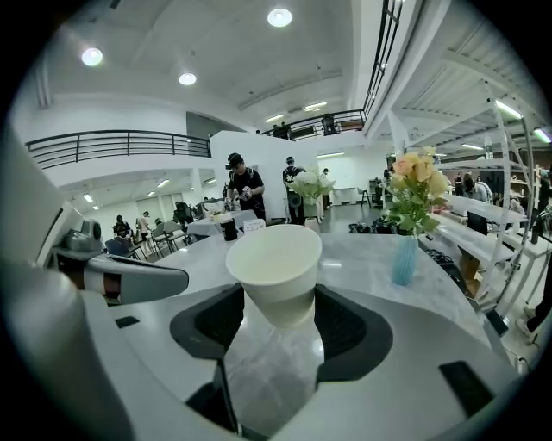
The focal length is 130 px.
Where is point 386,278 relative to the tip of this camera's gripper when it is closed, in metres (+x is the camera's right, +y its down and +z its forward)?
(0.281, 0.091, 0.155)

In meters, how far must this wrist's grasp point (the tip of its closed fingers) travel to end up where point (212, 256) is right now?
0.556

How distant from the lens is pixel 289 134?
4.574 meters

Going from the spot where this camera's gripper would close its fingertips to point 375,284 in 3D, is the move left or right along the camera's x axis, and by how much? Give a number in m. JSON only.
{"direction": "right", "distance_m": 0.241}

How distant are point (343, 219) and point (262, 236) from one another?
3633mm

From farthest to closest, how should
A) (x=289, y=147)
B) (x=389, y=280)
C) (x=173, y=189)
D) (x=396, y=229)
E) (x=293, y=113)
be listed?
(x=293, y=113) > (x=173, y=189) > (x=289, y=147) > (x=396, y=229) > (x=389, y=280)

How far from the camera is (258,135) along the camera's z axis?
3605 millimetres

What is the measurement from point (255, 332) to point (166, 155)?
493.6cm

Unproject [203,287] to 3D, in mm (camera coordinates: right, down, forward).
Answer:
(-231, 200, 344)

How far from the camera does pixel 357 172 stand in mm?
4276

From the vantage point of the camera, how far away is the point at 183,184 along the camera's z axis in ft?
13.877

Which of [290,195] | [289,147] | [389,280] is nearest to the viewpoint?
[389,280]

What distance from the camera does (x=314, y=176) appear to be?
416mm

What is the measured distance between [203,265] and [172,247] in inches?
115.37

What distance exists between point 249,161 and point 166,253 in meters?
3.514

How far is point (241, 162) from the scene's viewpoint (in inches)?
60.86

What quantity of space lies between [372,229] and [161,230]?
13.961 ft

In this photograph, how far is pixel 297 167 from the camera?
3347 mm

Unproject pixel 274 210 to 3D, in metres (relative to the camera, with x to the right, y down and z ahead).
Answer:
(-0.134, -0.353, 3.869)

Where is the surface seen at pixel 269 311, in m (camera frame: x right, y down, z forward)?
(-0.007, 0.064, 0.083)

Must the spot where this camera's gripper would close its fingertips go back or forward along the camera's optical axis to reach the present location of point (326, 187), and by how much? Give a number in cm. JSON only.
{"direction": "forward", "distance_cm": 32.5}

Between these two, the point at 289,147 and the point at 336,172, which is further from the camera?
the point at 336,172

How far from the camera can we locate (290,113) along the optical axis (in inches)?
195.47

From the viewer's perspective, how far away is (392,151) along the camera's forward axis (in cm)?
354.1

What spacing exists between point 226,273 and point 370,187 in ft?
17.923

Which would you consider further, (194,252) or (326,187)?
(194,252)
